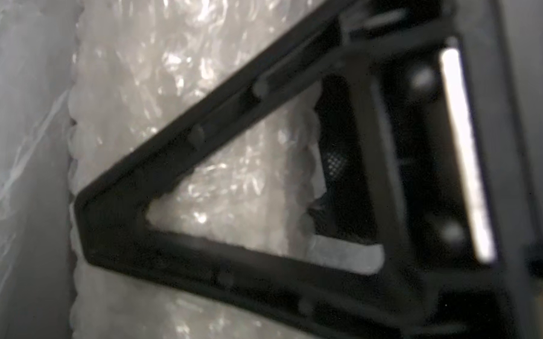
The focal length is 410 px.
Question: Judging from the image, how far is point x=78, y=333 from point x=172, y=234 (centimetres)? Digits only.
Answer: 4.3

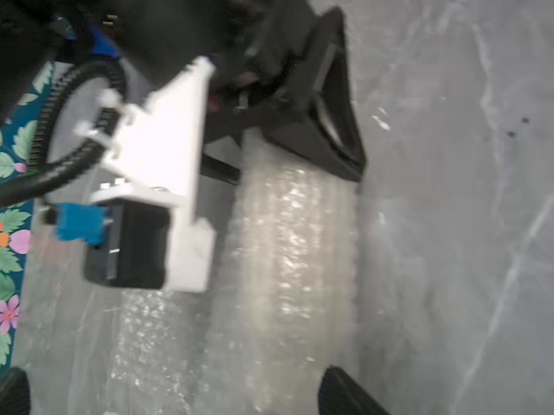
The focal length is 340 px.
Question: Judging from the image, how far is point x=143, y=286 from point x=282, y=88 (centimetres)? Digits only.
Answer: 9.4

